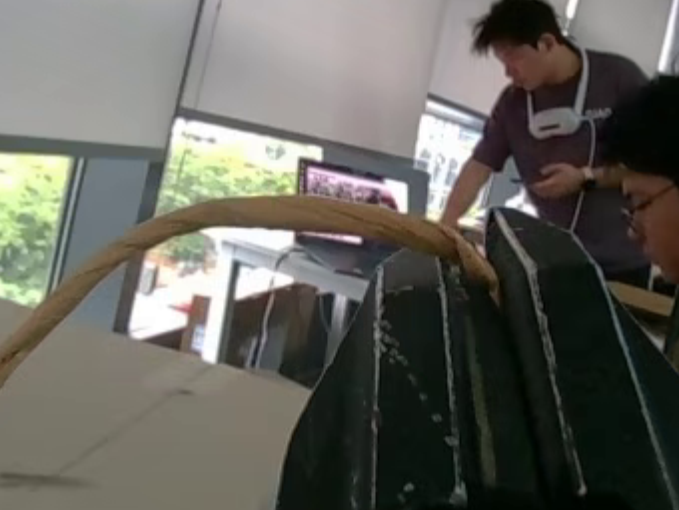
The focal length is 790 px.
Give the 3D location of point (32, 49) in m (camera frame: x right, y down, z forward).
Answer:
(-0.470, -0.318, 1.234)

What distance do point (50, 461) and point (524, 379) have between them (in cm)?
47.0

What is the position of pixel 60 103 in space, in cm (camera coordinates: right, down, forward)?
(-45.5, -25.0, 131.8)

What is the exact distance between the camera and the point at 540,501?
0.06m

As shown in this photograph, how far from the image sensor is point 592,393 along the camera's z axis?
6.2 centimetres

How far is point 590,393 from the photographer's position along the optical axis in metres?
0.06

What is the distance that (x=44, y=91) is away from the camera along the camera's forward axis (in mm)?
1284

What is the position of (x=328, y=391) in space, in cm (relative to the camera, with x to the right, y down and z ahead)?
(-0.1, 1.1, 6.8)

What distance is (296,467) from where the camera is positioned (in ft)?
0.21

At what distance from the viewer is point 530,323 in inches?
2.72

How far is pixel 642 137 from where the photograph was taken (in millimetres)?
821

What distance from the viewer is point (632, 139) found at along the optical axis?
0.83 meters

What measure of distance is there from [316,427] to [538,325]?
0.068 ft

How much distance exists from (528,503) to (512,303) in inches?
0.77

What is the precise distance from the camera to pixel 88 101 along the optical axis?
138.0 cm
